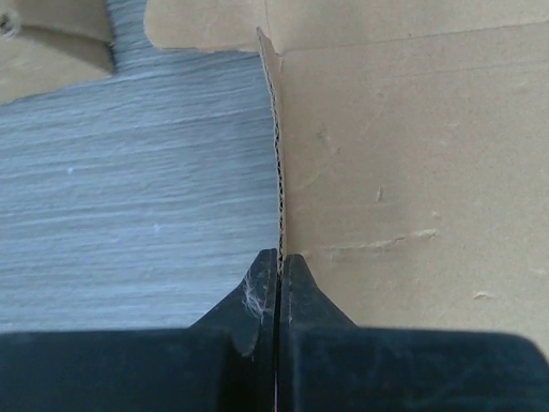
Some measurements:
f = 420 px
Q: Find the depth of point [134, 20].
A: roughly 19.6 centimeters
Q: what depth is point [499, 47] at
A: roughly 16.6 centimeters
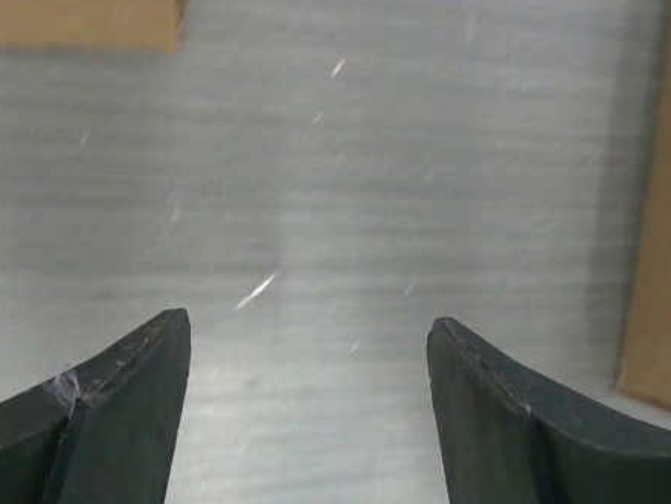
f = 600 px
Q: Find the depth of point [397, 336].
A: roughly 32.7 centimeters
Q: what depth is point [532, 274] at
A: roughly 34.9 centimeters
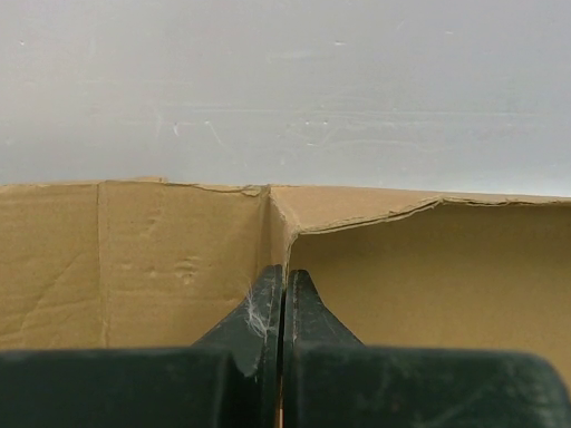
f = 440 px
Q: Find the depth of point [151, 237].
A: roughly 19.4 centimeters
Q: what depth is point [387, 158] at
A: roughly 43.3 centimeters
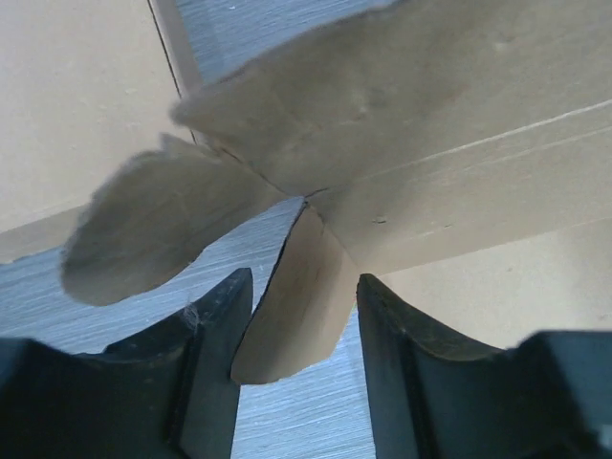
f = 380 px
Q: Find the depth of point [262, 288].
A: roughly 33.3 centimeters
Q: what depth is point [363, 396] at
A: roughly 33.9 centimeters
